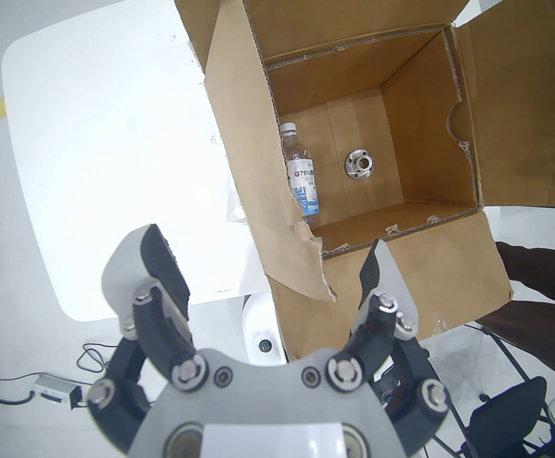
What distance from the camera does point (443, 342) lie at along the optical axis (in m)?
1.165

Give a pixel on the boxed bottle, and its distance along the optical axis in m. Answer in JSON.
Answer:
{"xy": [301, 174], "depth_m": 0.333}

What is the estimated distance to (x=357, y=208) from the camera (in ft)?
1.337

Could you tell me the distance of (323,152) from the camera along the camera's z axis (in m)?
0.389

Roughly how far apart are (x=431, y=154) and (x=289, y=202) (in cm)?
30.7

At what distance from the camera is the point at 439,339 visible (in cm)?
116.2

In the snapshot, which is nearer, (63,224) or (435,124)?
(435,124)

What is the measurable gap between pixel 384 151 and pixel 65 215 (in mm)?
639

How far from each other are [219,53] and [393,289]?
21.1cm

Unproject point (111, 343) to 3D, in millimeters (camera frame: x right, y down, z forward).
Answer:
(-852, 605, 1058)

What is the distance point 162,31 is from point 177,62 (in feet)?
0.201

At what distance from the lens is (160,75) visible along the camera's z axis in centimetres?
35.8

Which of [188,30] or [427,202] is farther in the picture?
[427,202]

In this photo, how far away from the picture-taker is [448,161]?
0.285m

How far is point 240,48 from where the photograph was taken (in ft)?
0.446

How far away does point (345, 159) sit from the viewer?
39.0 centimetres

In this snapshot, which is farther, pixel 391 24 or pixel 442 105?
pixel 442 105

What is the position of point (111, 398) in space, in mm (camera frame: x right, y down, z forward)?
(-50, 52, 60)

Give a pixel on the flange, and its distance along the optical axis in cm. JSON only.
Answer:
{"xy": [360, 165], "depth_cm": 38.9}
